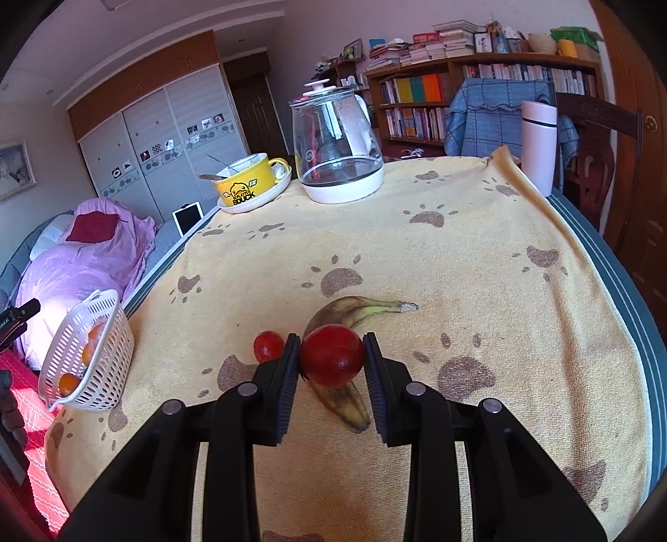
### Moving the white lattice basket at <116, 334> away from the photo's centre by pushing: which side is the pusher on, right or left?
right

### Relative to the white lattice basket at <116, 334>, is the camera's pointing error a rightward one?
yes

